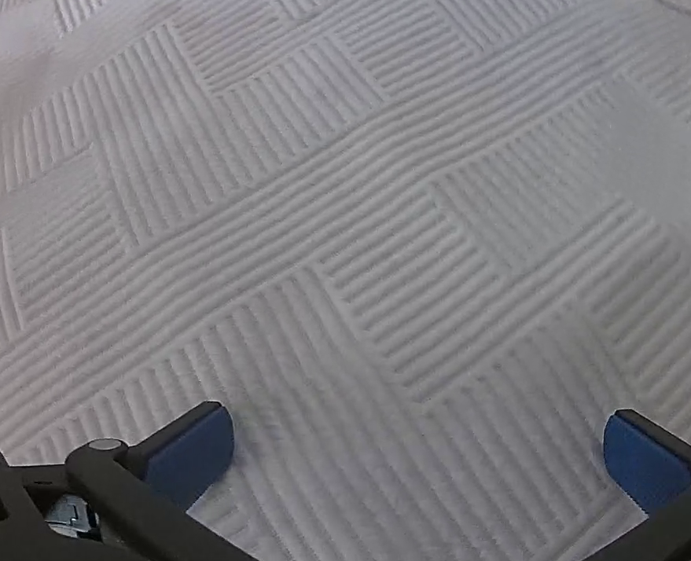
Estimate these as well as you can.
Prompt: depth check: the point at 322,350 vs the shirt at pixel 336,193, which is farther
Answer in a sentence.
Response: Given the point at 322,350 and the shirt at pixel 336,193, the farther one from the lens is the shirt at pixel 336,193.

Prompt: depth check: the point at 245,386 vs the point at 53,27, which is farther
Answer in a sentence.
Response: Given the point at 245,386 and the point at 53,27, the farther one from the lens is the point at 53,27.

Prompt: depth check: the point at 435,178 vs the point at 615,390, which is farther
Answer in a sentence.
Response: Given the point at 435,178 and the point at 615,390, the farther one from the lens is the point at 435,178.

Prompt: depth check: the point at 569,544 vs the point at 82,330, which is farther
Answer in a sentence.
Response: Given the point at 569,544 and the point at 82,330, the farther one from the lens is the point at 82,330.

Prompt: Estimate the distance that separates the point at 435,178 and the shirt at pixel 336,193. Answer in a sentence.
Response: distance from the point at 435,178 to the shirt at pixel 336,193 is roughly 3.5 cm

